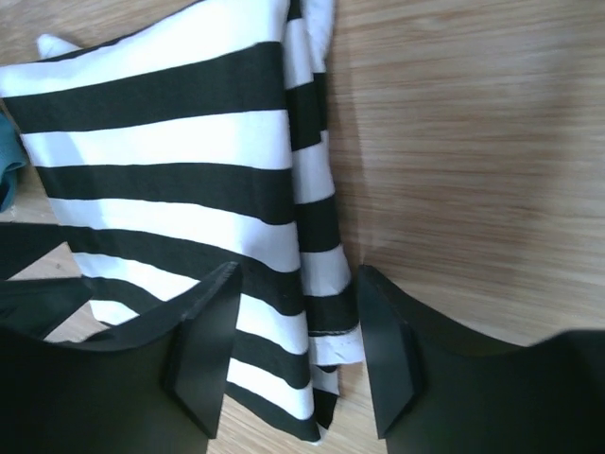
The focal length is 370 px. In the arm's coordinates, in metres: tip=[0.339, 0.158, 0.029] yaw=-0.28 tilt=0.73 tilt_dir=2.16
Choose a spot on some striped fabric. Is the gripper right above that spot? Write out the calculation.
Striped fabric: at (175, 136)
Spot straight below the gripper: (296, 271)
Gap right in the image ≈ -0.058 m
Gap up in the image ≈ 0.048 m
Image right, in the arm's axes = (cos(yaw), sin(yaw)) = (cos(-0.28), sin(-0.28)) = (0.961, -0.276)
Image up, in the arm's axes = (-sin(yaw), cos(yaw)) = (0.276, 0.961)
Move = gap right × image right + gap up × image up = -0.058 × (0.961, -0.276) + 0.048 × (0.276, 0.961) = (-0.042, 0.062) m
Goal = tip + move = (0.339, 0.158) + (-0.042, 0.062) = (0.297, 0.220) m
Distance to move = √((-0.042)² + 0.062²) = 0.075 m
Lined up (within 0.02 m)? 0.075 ≥ 0.02, so no
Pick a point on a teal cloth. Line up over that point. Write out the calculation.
Teal cloth: at (11, 153)
Spot straight below the gripper: (296, 271)
Gap right in the image ≈ -0.271 m
Gap up in the image ≈ 0.010 m
Image right, in the arm's axes = (cos(yaw), sin(yaw)) = (cos(-0.28), sin(-0.28)) = (0.961, -0.276)
Image up, in the arm's axes = (-sin(yaw), cos(yaw)) = (0.276, 0.961)
Move = gap right × image right + gap up × image up = -0.271 × (0.961, -0.276) + 0.010 × (0.276, 0.961) = (-0.258, 0.084) m
Goal = tip + move = (0.339, 0.158) + (-0.258, 0.084) = (0.081, 0.242) m
Distance to move = √((-0.258)² + 0.084²) = 0.271 m
Lined up to begin with (within 0.02 m)? 0.271 ≥ 0.02, so no
